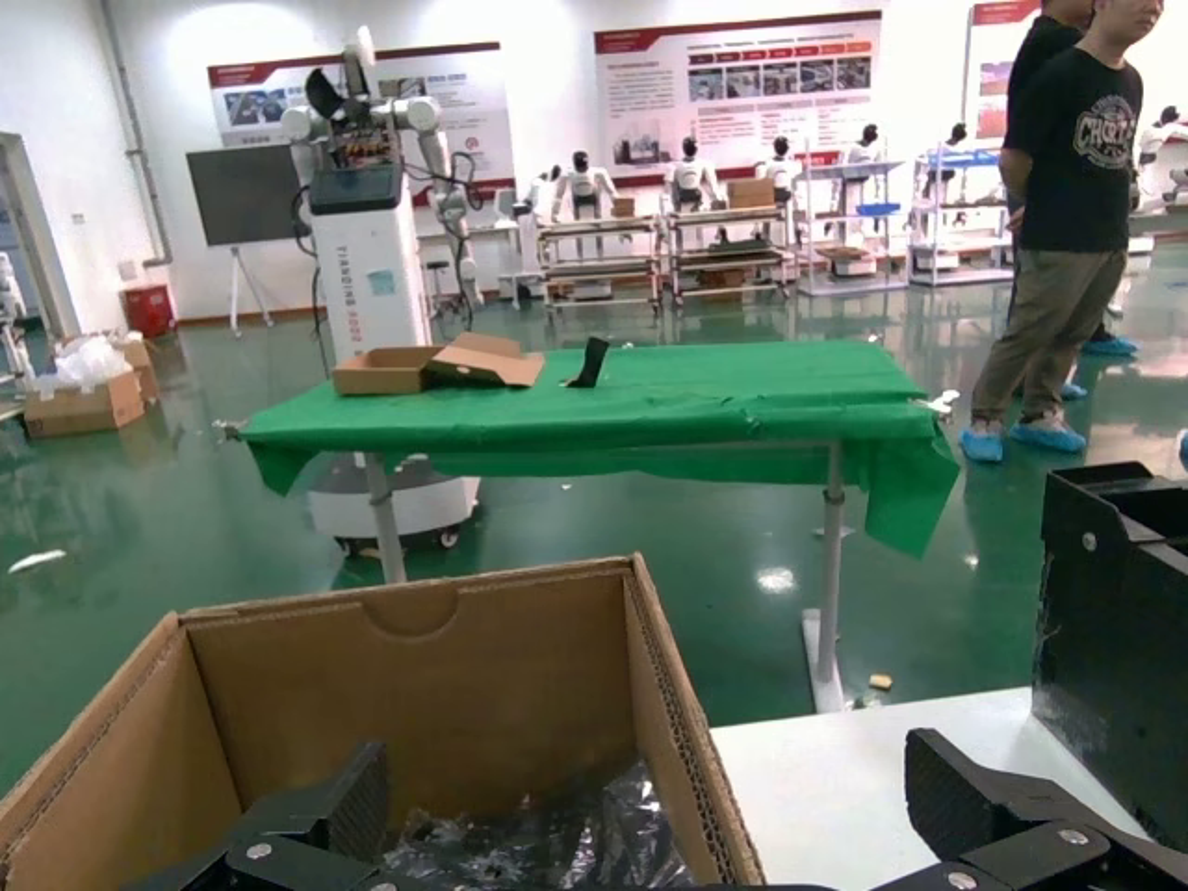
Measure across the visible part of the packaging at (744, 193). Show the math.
Actual span ~ 39.6 cm
Edge pixels: (728, 195), (772, 192)
Span in the image = sqrt((772 - 728)**2 + (195 - 192)**2) = 44 px
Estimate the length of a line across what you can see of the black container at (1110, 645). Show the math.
Actual span ~ 18.3 cm
Edge pixels: (1110, 466), (1110, 791)
Span in the image = 791 - 466 = 325 px
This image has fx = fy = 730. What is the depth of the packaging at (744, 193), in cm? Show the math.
Depth = focal length * actual span / span in the image = 730 * 39.6 / 44 = 657.0 cm
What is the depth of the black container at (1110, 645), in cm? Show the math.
Depth = focal length * actual span / span in the image = 730 * 18.3 / 325 = 41.1 cm
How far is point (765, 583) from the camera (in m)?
2.016
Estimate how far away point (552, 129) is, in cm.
615.1
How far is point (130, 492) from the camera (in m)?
3.043
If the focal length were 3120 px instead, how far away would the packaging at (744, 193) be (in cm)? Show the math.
Depth = focal length * actual span / span in the image = 3120 * 39.6 / 44 = 2808.0 cm
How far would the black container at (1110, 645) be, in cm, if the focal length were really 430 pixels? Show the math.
Depth = focal length * actual span / span in the image = 430 * 18.3 / 325 = 24.2 cm
